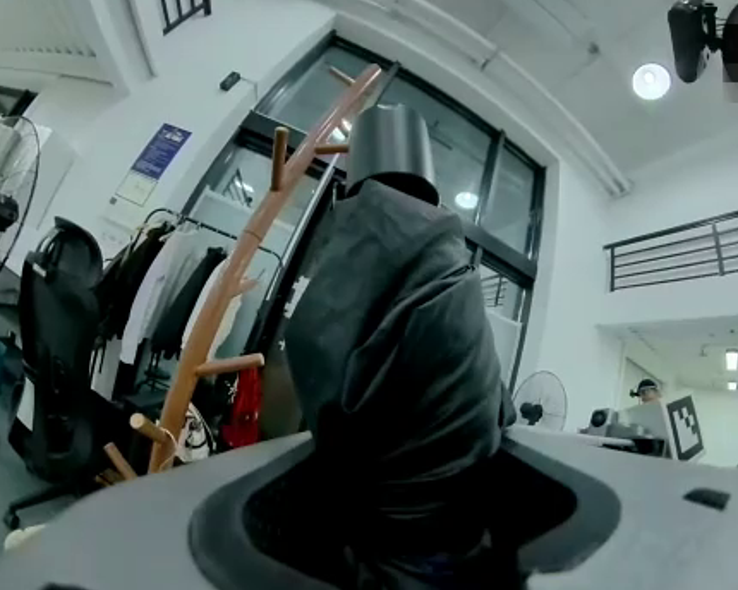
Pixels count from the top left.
the spot at pixel (524, 160) depth	3.08 m
the spot at pixel (629, 194) range from camera	2.79 m
the spot at pixel (469, 198) observed depth	2.70 m
range to the spot at pixel (484, 139)	2.92 m
the spot at pixel (184, 373) camera range	0.30 m
the spot at pixel (275, 379) camera distance	1.83 m
the spot at pixel (543, 412) depth from viewpoint	1.91 m
3D distance between the spot at pixel (543, 412) and the spot at pixel (484, 139)	3.31 m
